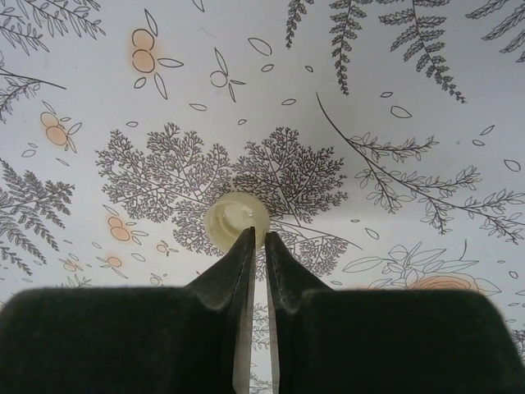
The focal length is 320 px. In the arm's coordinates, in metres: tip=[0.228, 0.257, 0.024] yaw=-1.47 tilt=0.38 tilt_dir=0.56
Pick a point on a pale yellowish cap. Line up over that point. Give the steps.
Pale yellowish cap: at (236, 221)
Spot straight below the gripper: (260, 235)
Error right in the picture ≈ -0.013 m
Error up in the picture ≈ 0.002 m
Picture right, in the arm's axes = (cos(yaw), sin(yaw)) = (cos(-1.47), sin(-1.47)) = (0.101, -0.995)
Picture up, in the arm's axes = (-sin(yaw), cos(yaw)) = (0.995, 0.101)
Move = error right · picture right + error up · picture up = -0.013 · (0.101, -0.995) + 0.002 · (0.995, 0.101) = (0.001, 0.013) m
New position = tip + move = (0.228, 0.257) + (0.001, 0.013) = (0.229, 0.270) m
Distance to move = √(0.001² + 0.013²) = 0.013 m
Lined up to begin with (within 0.02 m)? 0.013 < 0.02, so yes
